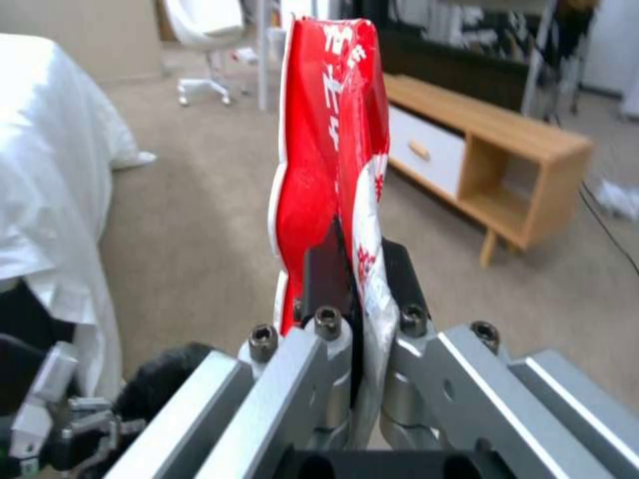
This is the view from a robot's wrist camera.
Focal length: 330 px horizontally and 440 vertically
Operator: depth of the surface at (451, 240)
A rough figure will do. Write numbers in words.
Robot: one hundred forty-one centimetres
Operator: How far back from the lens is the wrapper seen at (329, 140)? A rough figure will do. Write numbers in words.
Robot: thirteen centimetres
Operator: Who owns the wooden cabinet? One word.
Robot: Unknown
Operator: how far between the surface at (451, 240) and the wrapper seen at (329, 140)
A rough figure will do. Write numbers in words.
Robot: one hundred forty-one centimetres
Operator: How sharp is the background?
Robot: Slightly blurry
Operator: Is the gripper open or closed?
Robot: The gripper is closed, pinching something between its fingers.
